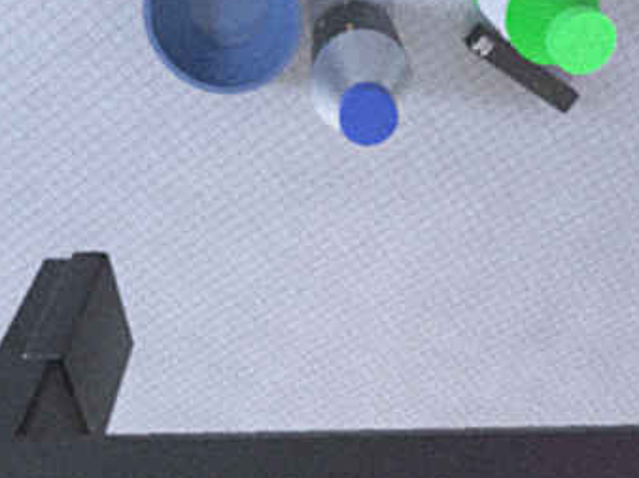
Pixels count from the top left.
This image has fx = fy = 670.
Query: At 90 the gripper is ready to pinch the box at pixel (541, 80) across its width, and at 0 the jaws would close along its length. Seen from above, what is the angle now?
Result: About 34 degrees
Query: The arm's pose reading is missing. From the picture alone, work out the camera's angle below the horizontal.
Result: About 58 degrees
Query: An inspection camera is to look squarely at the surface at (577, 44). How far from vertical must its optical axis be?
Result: About 0 degrees
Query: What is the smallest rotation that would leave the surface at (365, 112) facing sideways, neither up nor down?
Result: About 90 degrees
